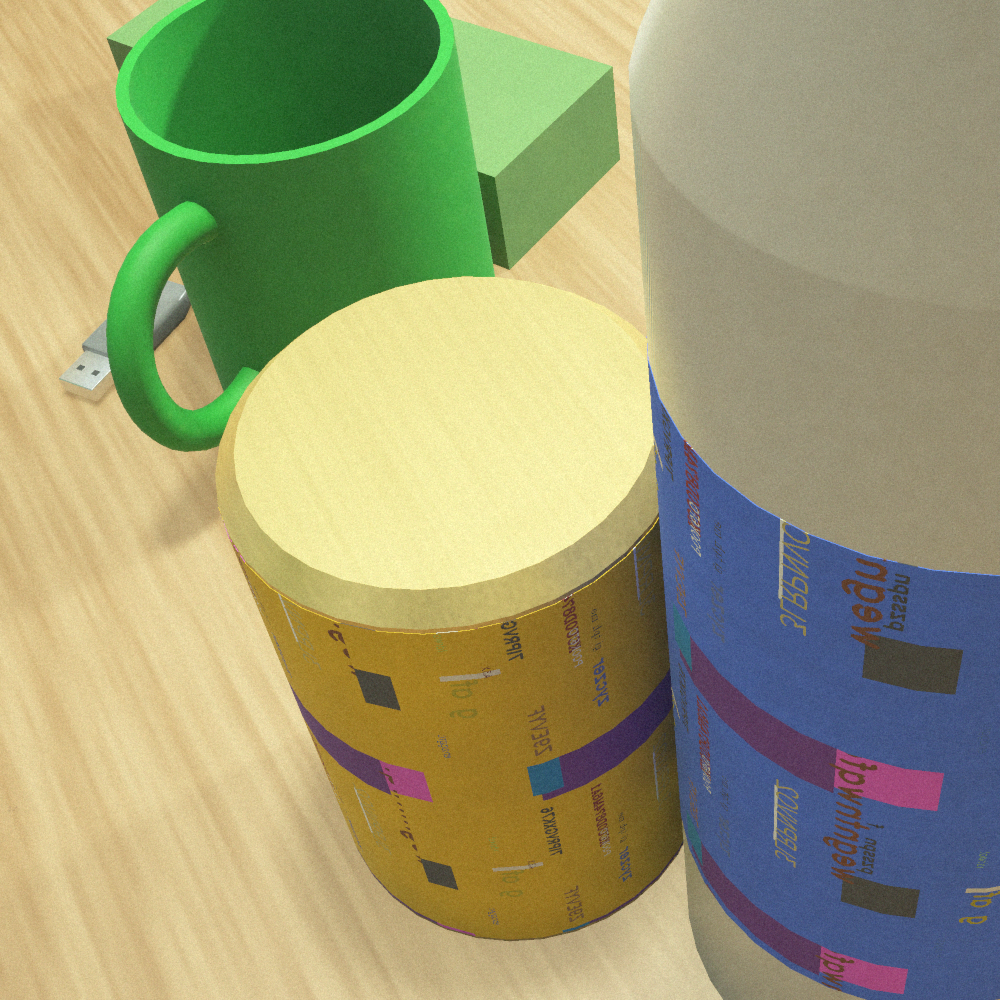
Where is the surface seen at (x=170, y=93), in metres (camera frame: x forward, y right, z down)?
(0.366, -0.079, -0.098)

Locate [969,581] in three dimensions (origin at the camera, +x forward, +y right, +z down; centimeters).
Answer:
(15.5, 4.8, 0.8)

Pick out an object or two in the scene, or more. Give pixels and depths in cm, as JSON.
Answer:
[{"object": "mug", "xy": [292, 205], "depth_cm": 32.6}]

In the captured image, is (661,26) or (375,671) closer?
(661,26)

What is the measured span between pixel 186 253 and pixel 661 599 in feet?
0.487

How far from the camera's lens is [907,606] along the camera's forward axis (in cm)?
16.1

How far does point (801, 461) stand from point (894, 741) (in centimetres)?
4.6

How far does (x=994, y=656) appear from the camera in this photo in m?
0.164

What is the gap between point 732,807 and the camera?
22.0 cm

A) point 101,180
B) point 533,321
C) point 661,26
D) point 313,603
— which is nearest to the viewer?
point 661,26

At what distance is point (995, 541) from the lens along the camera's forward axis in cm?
15.0

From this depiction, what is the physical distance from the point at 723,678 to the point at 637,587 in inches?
1.27

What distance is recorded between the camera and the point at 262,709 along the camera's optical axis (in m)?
0.337

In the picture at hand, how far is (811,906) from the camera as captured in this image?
22.3 centimetres

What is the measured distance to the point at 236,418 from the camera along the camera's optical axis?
24.2cm

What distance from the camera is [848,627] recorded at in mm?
168

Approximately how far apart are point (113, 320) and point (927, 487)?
0.218 meters

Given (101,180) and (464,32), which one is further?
(101,180)
